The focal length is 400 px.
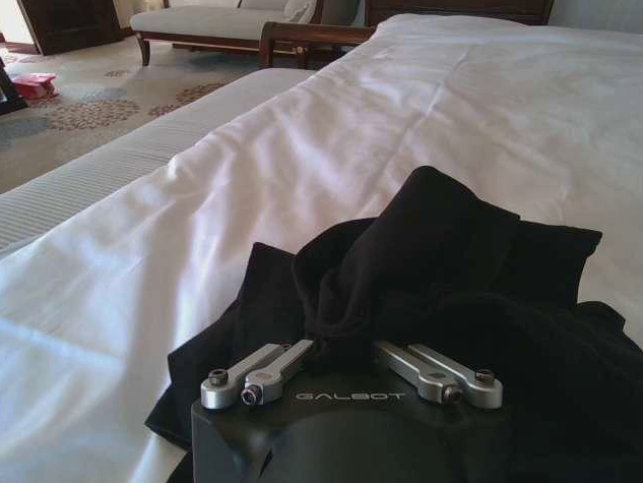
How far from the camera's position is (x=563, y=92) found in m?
0.675

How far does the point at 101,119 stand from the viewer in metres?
2.350

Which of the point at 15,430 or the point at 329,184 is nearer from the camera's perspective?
the point at 15,430

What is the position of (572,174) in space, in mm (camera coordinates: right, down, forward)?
(279, -75, 443)

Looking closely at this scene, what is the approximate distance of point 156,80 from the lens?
3012 millimetres

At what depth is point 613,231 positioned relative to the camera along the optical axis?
0.362m

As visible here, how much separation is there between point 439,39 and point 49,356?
1.079 m

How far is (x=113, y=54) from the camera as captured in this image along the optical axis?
3763 millimetres

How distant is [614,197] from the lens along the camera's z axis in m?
0.404

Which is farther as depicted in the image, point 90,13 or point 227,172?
point 90,13

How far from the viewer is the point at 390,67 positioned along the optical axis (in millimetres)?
833

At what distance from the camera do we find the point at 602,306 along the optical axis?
262mm

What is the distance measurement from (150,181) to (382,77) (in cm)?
52.5

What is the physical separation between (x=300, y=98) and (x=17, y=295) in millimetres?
515

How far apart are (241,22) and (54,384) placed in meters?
3.158

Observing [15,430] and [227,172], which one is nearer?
[15,430]

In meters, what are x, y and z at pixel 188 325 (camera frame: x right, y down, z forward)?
(-0.091, 0.058, 0.269)
